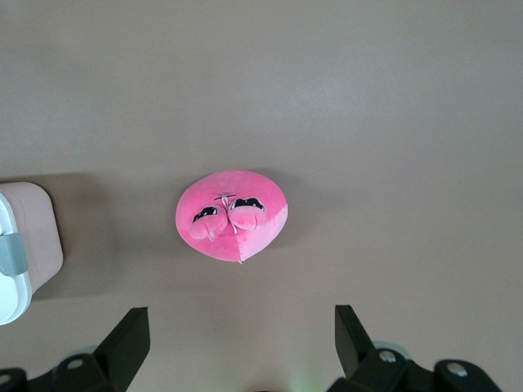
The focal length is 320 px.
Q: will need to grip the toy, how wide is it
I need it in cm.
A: Approx. 16.9 cm.
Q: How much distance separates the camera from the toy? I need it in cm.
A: Approx. 43.3 cm.
